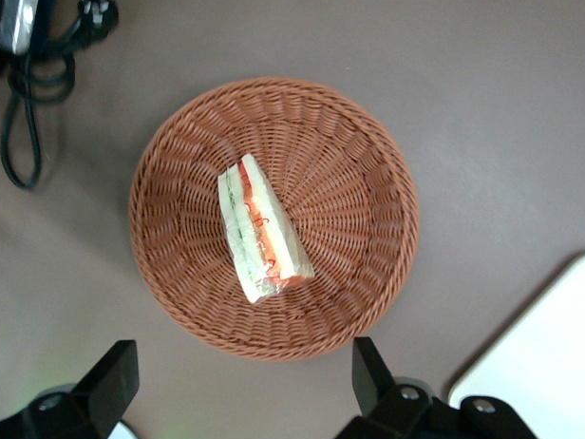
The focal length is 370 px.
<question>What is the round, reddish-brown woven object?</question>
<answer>It is a wicker basket.</answer>
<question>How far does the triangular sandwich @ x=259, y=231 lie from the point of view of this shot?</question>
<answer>32.9 centimetres.</answer>
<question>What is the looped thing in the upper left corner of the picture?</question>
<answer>A black cable</answer>
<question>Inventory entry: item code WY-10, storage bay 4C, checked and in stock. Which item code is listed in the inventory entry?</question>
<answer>The item code listed is WY-10.</answer>
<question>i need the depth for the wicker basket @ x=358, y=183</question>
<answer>39.9 centimetres.</answer>
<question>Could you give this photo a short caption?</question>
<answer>Sandwich in a round wicker basket</answer>
